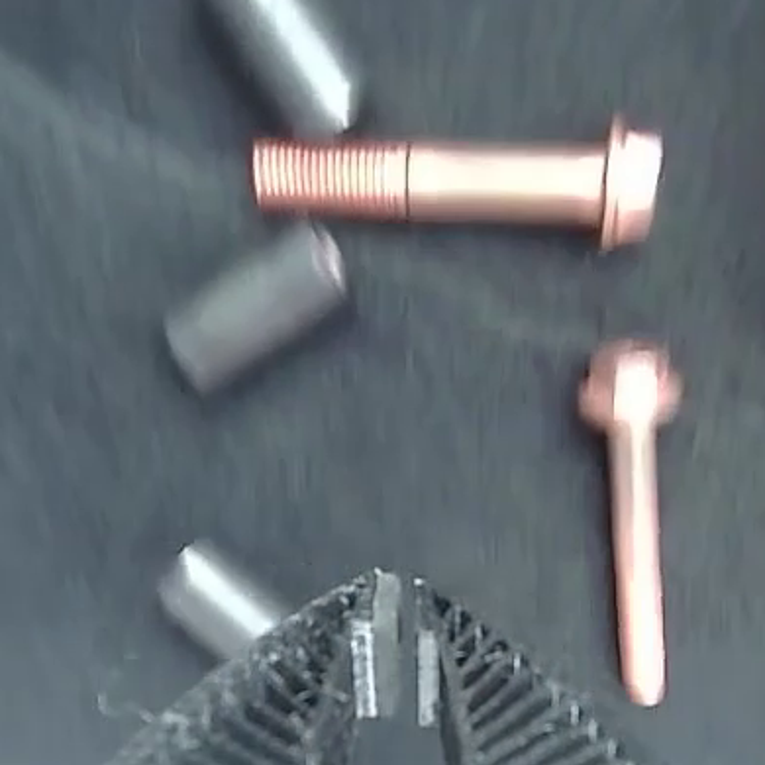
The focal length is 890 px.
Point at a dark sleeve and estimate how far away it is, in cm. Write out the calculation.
Position in the image: (212, 595)
Edge pixels: (190, 634), (240, 573)
Size in the image = √((240 - 190)² + (634 - 573)²) = 79 px
Physical size ≈ 1.7 cm
Depth = focal length × physical size / size in the image = 890 × 1.7 / 79 = 19.2 cm
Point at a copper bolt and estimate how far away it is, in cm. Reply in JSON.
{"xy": [634, 514], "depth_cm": 19.0}
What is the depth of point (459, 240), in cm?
17.8
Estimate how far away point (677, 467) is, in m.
0.193
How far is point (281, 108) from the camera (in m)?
0.162
